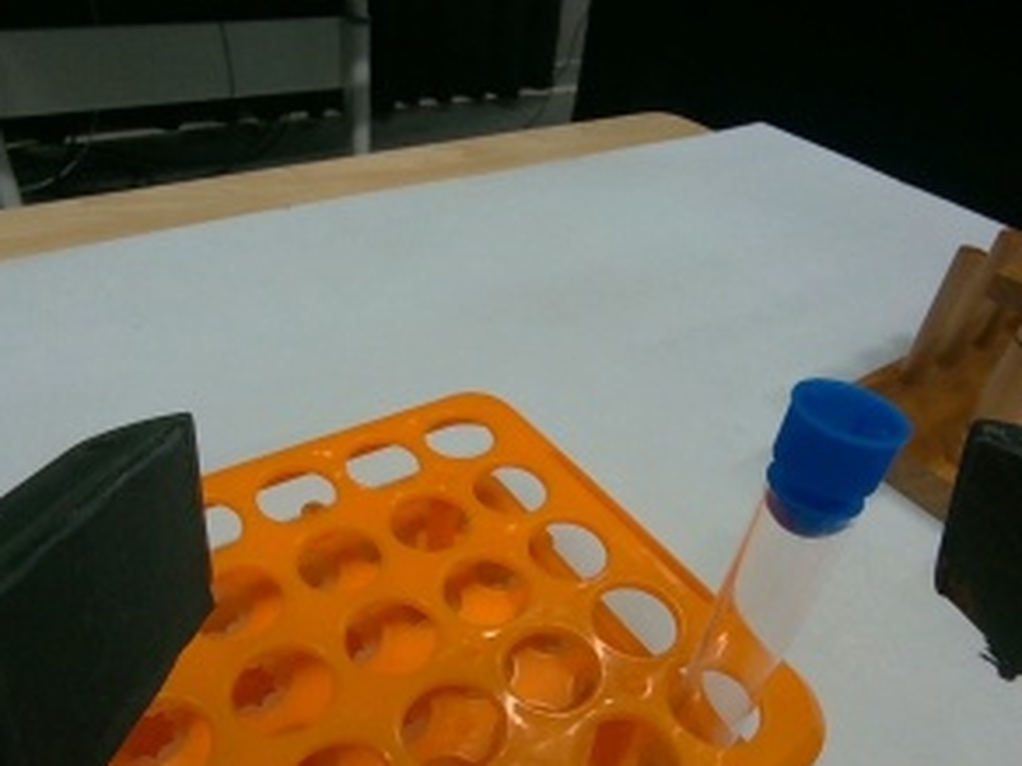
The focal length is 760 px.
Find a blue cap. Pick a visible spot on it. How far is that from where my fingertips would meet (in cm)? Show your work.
Where the fingertips would meet: pixel (565, 468), depth ≈ 11.4 cm
Blue cap: pixel (841, 431), depth ≈ 10.4 cm
Ahead = object depth − fingertip depth = 10.4 − 11.4 = -1.0 cm
Right of the fingertips ≈ 3.7 cm
Down from the fingertips ≈ -0.6 cm
Straight-line distance = √(ahead² + right² + down²) = √((-1.0)² + 3.7² + (-0.6)²) = 3.9 cm
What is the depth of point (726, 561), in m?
0.241
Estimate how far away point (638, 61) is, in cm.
137.6
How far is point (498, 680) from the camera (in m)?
0.145
